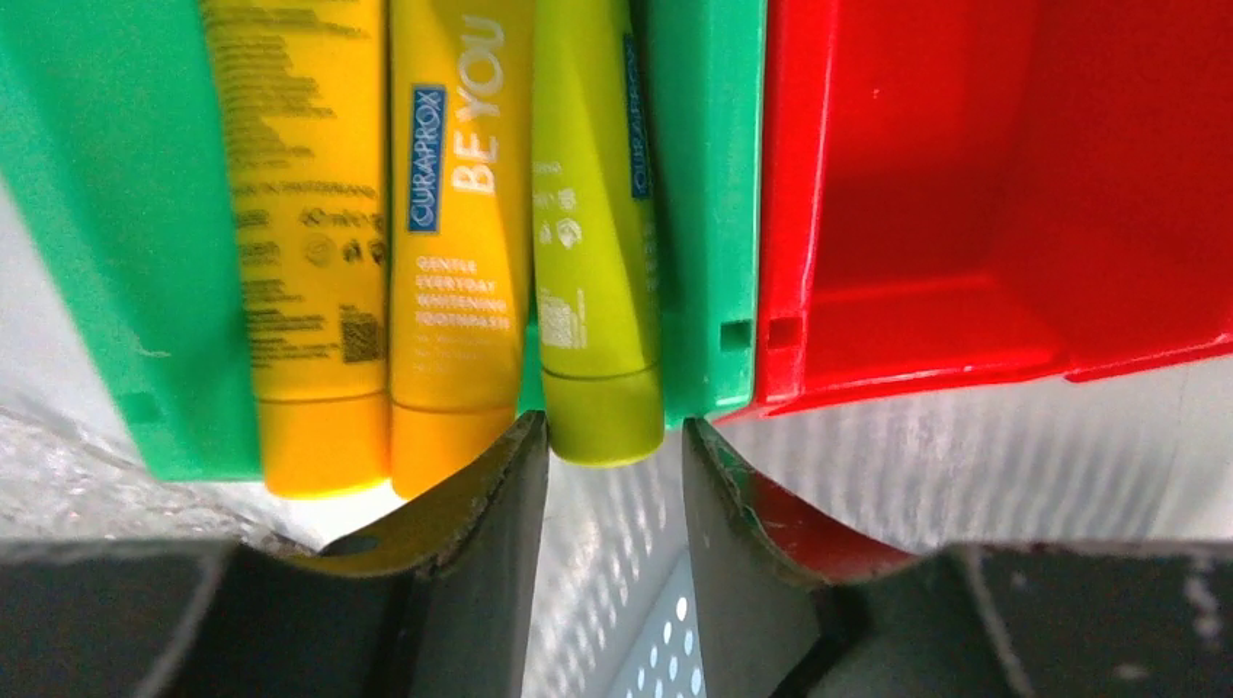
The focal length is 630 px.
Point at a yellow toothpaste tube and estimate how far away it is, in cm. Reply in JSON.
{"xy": [592, 226], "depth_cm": 12.7}
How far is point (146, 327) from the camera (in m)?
0.110
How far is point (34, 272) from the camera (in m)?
0.174
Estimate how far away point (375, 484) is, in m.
0.146
